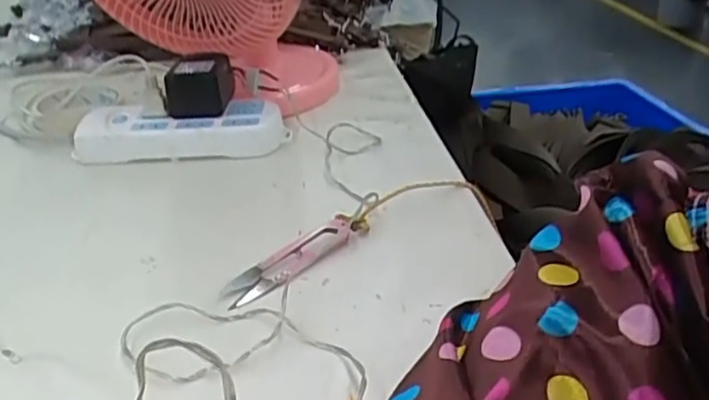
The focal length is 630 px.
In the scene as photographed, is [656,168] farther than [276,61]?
No

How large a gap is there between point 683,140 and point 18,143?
0.867 metres

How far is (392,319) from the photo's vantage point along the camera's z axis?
38.8 cm

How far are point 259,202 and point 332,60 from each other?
0.297 m

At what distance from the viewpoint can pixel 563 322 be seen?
0.262 m

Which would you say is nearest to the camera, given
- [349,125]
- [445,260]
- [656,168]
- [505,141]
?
[656,168]

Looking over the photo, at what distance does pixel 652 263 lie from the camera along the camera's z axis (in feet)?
0.872

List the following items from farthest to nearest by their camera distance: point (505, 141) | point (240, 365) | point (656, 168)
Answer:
point (505, 141), point (240, 365), point (656, 168)

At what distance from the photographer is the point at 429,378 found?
0.896 feet

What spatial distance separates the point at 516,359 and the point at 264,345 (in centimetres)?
15.6

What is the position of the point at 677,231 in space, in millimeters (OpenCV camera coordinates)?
(134, 13, 263)

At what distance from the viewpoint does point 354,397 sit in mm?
338

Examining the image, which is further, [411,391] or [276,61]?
[276,61]

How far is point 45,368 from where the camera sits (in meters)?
0.360

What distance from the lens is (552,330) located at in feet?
0.865

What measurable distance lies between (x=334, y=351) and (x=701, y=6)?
8.344 feet

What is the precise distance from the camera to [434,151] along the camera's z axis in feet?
1.956

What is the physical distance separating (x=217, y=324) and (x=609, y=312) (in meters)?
0.230

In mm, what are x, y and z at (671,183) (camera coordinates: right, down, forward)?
(143, -7, 286)

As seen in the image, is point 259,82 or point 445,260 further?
point 259,82

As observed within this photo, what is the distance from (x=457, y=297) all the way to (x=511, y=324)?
0.126 metres

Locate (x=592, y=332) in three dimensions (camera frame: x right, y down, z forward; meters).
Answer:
(0.096, 0.053, 0.256)

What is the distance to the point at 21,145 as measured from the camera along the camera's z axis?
62.5cm
